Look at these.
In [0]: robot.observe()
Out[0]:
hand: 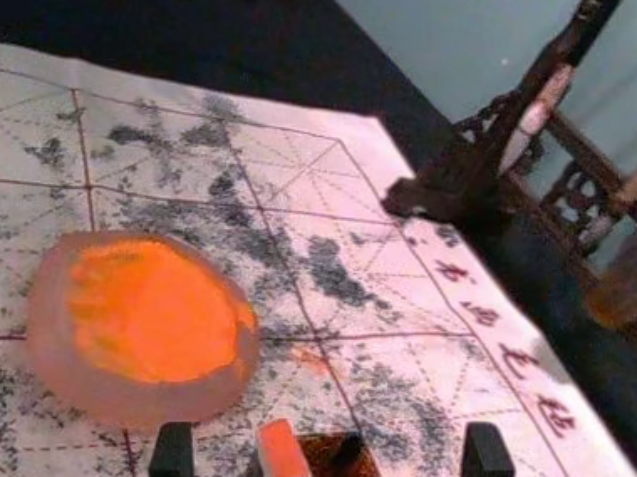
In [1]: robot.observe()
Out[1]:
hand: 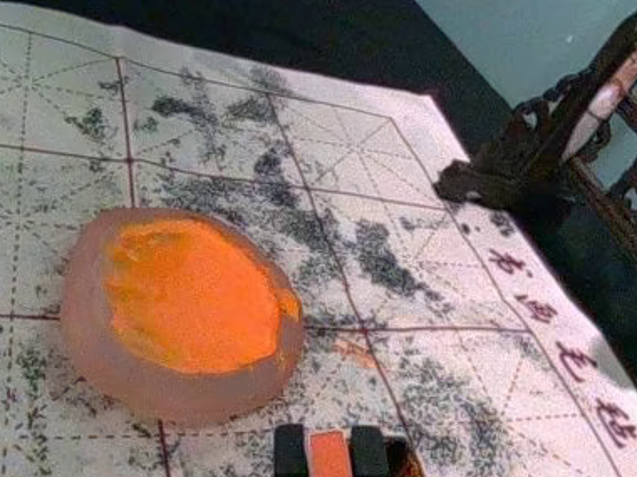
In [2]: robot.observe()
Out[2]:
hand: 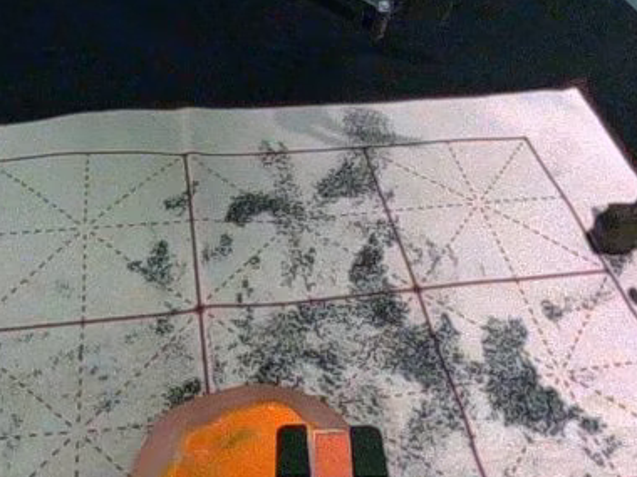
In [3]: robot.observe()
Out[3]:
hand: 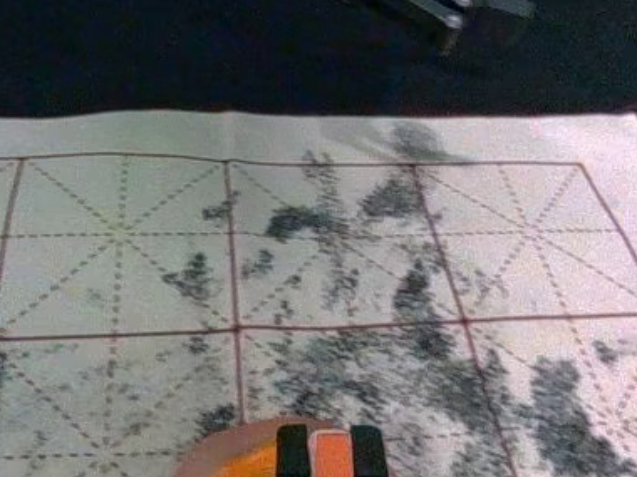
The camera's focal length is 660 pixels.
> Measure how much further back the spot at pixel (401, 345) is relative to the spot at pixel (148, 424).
3.7cm
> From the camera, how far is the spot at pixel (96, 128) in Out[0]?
37.9cm
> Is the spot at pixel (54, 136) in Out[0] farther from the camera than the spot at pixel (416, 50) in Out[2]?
no
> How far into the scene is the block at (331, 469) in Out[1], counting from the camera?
14.5cm
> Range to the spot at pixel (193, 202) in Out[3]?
31.3cm
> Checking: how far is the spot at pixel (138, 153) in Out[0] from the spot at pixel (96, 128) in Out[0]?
2.9cm
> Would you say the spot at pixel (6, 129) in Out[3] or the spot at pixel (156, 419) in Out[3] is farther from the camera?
the spot at pixel (6, 129) in Out[3]
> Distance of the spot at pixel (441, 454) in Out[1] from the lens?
26.4cm
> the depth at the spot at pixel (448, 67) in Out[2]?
42.8cm
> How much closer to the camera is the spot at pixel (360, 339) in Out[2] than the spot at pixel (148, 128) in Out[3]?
5.8cm
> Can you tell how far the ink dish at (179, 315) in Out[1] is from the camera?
24.0cm
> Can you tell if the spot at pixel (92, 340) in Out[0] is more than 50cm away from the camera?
no
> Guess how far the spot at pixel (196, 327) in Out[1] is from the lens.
23.9cm
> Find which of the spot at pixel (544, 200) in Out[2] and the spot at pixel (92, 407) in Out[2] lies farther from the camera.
the spot at pixel (544, 200) in Out[2]
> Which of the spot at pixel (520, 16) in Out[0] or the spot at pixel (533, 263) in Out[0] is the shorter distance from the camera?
the spot at pixel (533, 263) in Out[0]
